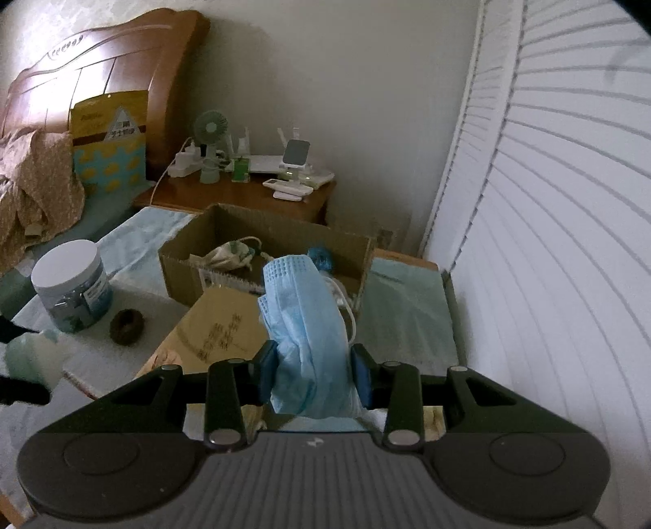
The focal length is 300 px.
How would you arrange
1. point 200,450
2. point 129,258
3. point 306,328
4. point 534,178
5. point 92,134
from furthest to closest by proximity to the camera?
point 92,134 → point 129,258 → point 534,178 → point 306,328 → point 200,450

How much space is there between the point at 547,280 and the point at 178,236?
38.1 cm

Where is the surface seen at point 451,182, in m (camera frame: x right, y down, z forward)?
(0.371, -0.262, 0.736)

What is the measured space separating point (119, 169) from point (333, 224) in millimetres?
742

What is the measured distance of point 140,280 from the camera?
14.19 inches

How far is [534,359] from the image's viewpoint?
191mm

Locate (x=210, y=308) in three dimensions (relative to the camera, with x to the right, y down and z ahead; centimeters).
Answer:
(-9.2, 2.6, 25.6)

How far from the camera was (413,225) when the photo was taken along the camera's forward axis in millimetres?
977

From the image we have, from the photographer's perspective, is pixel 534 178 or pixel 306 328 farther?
pixel 534 178

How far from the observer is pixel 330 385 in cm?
12.6

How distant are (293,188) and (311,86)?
36.8cm

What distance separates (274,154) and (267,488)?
102.5 cm

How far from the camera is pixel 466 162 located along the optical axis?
61.3 centimetres

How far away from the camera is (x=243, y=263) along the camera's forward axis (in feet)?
1.15

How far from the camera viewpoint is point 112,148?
687mm

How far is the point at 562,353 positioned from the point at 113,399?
0.813ft

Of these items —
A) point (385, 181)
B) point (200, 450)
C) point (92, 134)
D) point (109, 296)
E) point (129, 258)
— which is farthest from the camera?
point (385, 181)

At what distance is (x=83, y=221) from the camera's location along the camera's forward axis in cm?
61.5

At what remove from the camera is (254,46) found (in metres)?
0.75

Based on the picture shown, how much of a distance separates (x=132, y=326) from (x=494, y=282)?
16.01 inches

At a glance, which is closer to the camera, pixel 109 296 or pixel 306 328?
pixel 306 328

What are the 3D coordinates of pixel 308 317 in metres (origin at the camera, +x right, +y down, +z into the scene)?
(-0.003, 0.017, 0.138)
